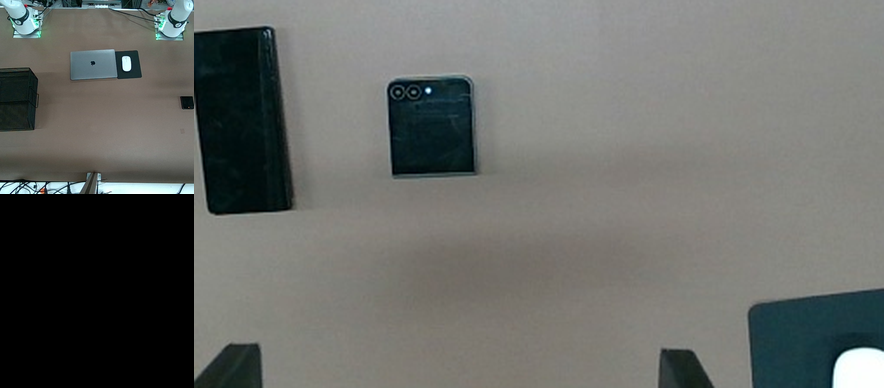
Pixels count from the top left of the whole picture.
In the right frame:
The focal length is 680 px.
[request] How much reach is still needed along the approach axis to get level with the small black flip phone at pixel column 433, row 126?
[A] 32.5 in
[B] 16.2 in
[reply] [B]
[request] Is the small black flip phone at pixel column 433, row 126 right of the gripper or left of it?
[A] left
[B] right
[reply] [A]
